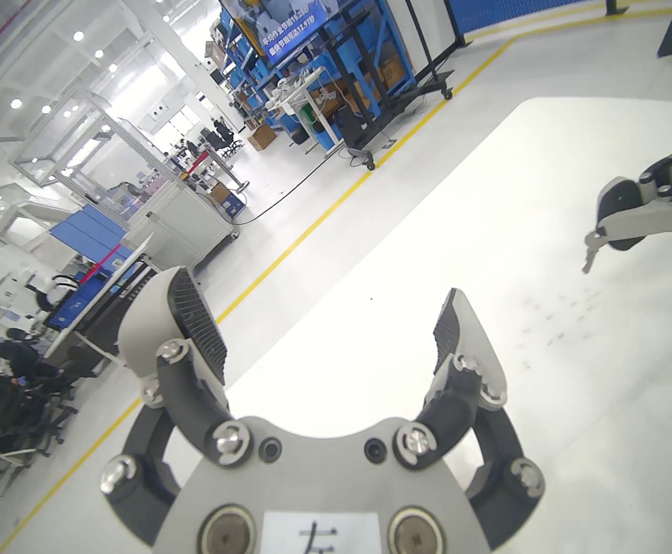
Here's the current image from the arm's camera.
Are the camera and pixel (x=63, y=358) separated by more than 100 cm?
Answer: Yep.
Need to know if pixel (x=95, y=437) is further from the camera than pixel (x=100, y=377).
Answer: Nope.
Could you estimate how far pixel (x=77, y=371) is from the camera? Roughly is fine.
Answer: 288 cm.
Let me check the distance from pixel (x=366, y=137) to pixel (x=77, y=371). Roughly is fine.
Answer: 421 cm.
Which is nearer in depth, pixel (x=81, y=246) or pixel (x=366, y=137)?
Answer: Pixel (x=366, y=137).
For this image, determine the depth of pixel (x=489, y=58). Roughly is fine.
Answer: 206 cm.
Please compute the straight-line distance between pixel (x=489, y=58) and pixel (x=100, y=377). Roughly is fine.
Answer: 535 cm.
